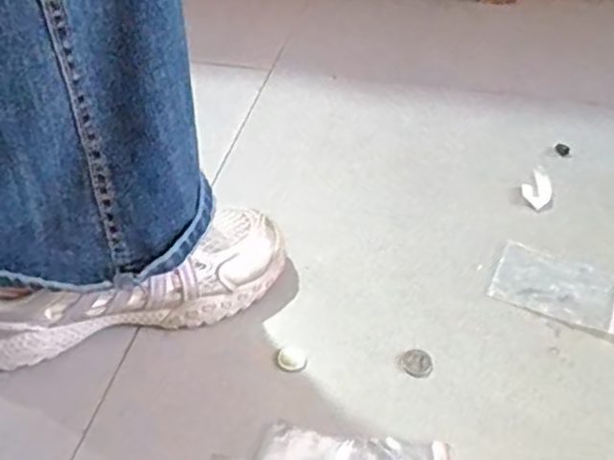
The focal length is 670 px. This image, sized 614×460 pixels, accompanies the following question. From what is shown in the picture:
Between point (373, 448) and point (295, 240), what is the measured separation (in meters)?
0.182

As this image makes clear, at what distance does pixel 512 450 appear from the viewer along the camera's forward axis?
16.37 inches

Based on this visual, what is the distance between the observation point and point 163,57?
34.5cm

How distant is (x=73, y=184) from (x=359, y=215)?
0.256 meters

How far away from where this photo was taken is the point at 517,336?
0.475 meters

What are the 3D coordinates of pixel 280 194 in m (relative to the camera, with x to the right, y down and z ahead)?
(-0.023, -0.031, 0.578)

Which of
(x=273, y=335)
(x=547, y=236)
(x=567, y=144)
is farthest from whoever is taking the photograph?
(x=567, y=144)

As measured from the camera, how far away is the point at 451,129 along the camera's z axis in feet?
2.107

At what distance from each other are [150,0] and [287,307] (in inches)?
9.77

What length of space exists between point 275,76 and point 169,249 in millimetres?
349

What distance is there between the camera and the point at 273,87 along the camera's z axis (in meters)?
0.681

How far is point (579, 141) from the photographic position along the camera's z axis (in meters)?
0.601

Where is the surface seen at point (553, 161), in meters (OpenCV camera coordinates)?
(0.213, -0.059, 0.592)

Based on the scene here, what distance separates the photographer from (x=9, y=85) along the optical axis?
0.322m

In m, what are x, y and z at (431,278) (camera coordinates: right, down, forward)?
(0.094, 0.037, 0.513)

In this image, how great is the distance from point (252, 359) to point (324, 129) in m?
0.263

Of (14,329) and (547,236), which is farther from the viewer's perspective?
(547,236)

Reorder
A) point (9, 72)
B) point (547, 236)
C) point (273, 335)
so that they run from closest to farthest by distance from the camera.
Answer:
point (9, 72) < point (273, 335) < point (547, 236)

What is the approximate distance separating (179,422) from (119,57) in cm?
23.9

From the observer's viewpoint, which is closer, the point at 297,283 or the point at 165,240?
the point at 165,240

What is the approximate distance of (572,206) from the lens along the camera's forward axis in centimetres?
55.5

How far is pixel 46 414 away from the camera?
1.463ft

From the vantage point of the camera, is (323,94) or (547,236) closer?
(547,236)
